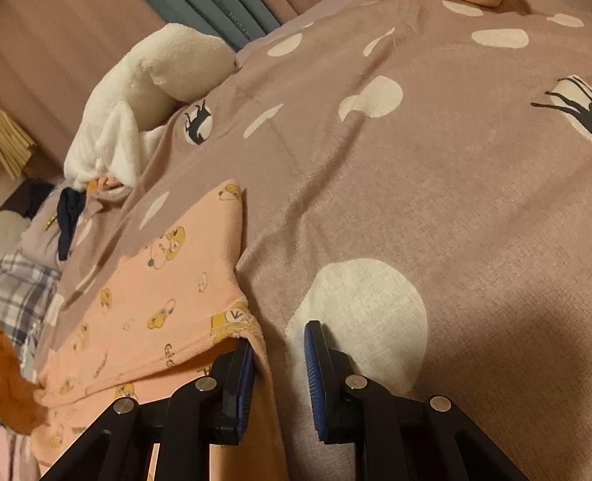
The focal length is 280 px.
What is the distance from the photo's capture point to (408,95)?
6.80 inches

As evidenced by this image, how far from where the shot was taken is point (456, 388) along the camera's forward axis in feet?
0.205

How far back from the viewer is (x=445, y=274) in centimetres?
8.6

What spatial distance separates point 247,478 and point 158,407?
42mm

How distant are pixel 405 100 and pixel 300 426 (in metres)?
0.203

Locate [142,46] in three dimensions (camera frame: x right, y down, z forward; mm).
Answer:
(-257, -344, 337)

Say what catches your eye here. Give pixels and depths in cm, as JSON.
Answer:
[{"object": "peach cartoon-print garment", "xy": [160, 299], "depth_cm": 17.8}, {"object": "spotted mauve duvet", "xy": [443, 204], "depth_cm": 10.4}]

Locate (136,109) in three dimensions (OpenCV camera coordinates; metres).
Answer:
(-0.286, -0.247, 0.408)

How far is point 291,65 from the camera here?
0.345m

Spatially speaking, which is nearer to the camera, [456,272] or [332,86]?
[456,272]

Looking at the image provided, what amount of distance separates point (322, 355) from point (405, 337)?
2.8cm

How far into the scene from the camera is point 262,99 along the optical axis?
35.7cm

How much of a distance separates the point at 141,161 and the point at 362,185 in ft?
1.407

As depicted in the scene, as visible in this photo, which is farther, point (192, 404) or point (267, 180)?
point (267, 180)

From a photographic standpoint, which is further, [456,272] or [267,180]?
[267,180]

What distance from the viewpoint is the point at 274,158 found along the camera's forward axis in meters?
0.224

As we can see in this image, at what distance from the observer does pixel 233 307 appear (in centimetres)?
12.9

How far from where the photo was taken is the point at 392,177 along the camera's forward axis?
0.130 meters
